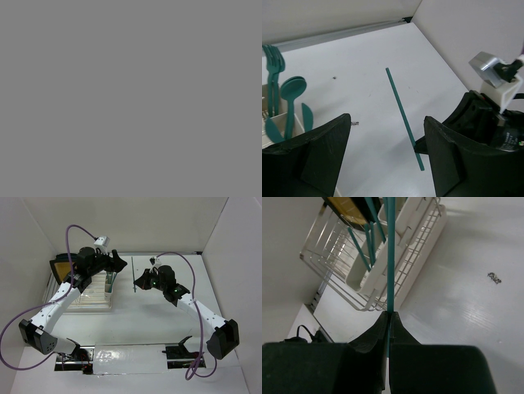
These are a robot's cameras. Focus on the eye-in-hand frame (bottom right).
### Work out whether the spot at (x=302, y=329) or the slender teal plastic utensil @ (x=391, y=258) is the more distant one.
spot at (x=302, y=329)

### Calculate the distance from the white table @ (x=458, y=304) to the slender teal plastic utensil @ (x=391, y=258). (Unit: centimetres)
26.5

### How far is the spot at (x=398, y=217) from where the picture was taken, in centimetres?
26.2

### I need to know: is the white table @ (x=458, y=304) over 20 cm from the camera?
Yep.

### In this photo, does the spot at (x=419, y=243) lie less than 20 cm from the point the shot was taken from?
Nope.

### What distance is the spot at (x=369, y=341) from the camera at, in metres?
0.079

